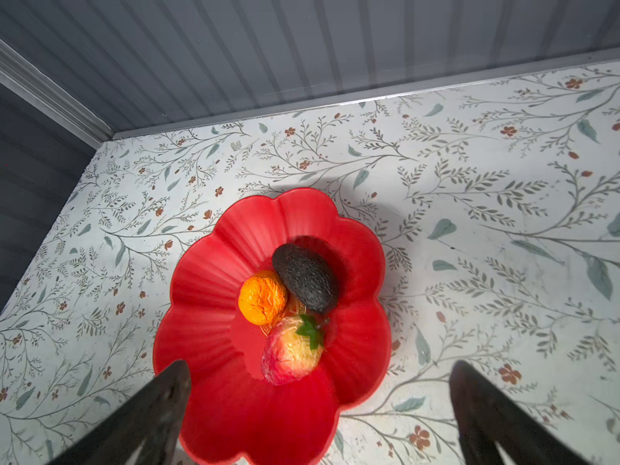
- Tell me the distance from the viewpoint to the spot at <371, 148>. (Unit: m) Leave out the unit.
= 0.354
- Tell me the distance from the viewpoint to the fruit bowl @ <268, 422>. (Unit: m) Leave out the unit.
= 0.242
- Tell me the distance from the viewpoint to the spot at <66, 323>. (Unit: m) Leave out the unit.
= 0.421
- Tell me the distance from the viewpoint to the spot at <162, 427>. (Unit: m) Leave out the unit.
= 0.077
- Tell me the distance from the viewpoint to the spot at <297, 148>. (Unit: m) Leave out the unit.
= 0.403
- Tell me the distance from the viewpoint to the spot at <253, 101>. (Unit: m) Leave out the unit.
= 0.503
